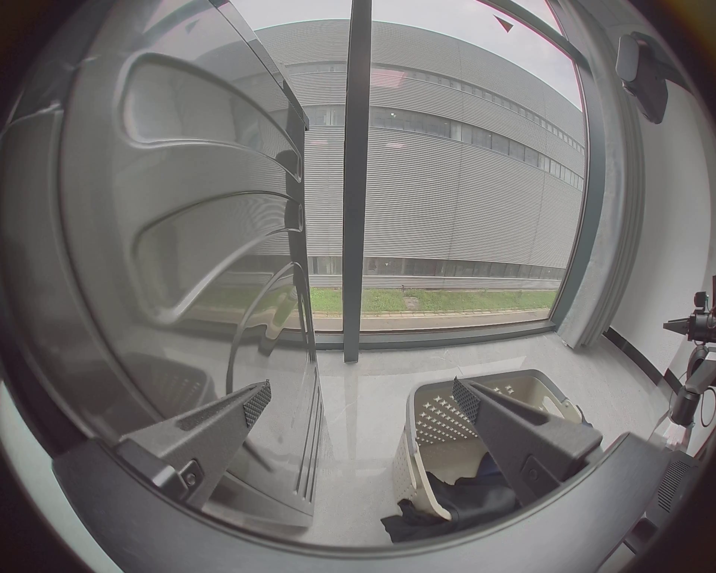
Input: Is the surface at [202, 248] or is the surface at [416, 185] the farther one from the camera? Answer in a sentence.
Output: Of the surface at [202, 248] and the surface at [416, 185], the camera is farther from the surface at [416, 185].
Input: Is the surface at [457, 369] or is the surface at [349, 253] the farther one from the camera? Answer in a sentence.
Output: Of the surface at [457, 369] and the surface at [349, 253], the camera is farther from the surface at [457, 369].
Input: Is the surface at [476, 271] or is the surface at [423, 442] the farther one from the camera? Answer in a sentence.
Output: Of the surface at [476, 271] and the surface at [423, 442], the camera is farther from the surface at [476, 271].
Input: Work out how far the surface at [368, 385] is from the camera's viewpoint. Answer in a sentence.
Output: The camera sees the surface at [368, 385] at a depth of 73.5 centimetres.
Input: Estimate the true distance between the surface at [423, 442] and the surface at [457, 369]. Answer in a sentence.
Output: Between the surface at [423, 442] and the surface at [457, 369], the distance is 44.0 centimetres.
